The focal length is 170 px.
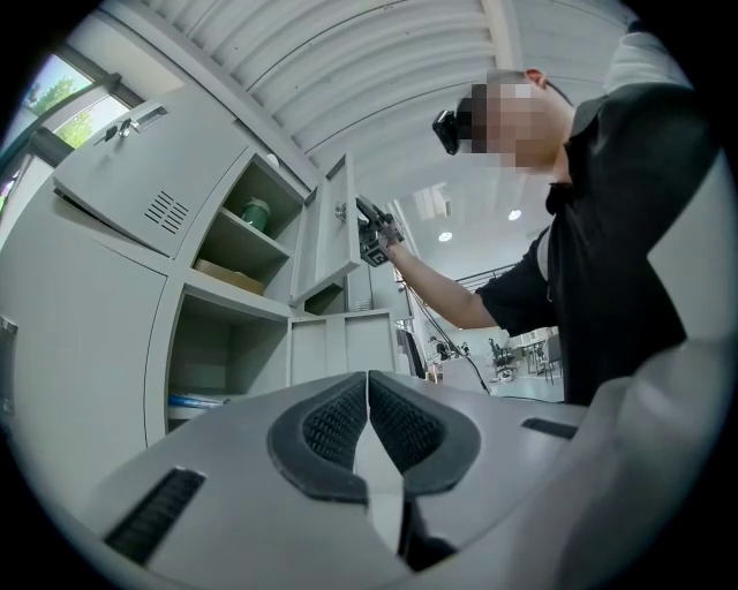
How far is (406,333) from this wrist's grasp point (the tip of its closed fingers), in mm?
2384

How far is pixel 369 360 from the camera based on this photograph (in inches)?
14.33

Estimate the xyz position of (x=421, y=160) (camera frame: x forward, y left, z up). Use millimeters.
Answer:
(1347, -495, 1211)

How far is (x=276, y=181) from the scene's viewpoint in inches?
19.61

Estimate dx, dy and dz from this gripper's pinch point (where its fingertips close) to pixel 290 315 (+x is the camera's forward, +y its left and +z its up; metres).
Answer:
(0.306, 0.204, -0.006)

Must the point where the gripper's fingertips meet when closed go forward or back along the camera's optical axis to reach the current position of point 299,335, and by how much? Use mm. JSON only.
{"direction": "forward", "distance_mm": 291}

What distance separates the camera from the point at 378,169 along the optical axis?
151.6 centimetres

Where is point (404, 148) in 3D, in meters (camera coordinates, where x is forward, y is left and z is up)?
(1.304, -0.332, 1.311)

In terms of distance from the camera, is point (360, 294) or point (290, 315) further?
point (360, 294)

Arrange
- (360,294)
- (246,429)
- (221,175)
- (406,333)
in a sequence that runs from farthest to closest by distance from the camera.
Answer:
(406,333) → (360,294) → (221,175) → (246,429)

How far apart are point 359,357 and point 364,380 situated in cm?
28.2

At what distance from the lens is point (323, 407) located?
0.069 m

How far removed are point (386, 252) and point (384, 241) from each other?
0.030 meters

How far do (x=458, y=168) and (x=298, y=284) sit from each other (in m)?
1.711

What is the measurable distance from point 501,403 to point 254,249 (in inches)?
24.33

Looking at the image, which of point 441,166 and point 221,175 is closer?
point 221,175

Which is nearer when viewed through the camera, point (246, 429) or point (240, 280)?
point (246, 429)

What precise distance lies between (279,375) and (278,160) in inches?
60.78

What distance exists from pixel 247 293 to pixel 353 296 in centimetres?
46.5

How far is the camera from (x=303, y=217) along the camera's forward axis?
0.563 m

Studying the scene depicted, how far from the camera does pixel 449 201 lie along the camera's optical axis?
160.14 inches

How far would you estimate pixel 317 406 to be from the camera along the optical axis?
0.067 m

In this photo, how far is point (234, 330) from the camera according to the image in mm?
563

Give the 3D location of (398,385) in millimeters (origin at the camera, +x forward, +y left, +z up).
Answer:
(87, -17, -51)

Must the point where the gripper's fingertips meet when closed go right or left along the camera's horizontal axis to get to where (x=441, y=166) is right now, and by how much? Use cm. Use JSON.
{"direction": "right", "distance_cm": 64.0}

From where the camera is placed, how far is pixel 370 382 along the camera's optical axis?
0.102m

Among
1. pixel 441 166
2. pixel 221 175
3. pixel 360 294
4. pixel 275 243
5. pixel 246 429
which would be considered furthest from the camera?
pixel 441 166
